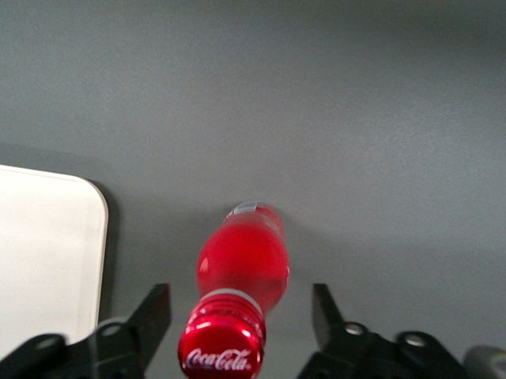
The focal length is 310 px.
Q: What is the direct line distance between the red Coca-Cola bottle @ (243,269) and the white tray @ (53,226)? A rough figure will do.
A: Roughly 233 millimeters.
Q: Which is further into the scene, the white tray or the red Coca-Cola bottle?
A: The white tray.
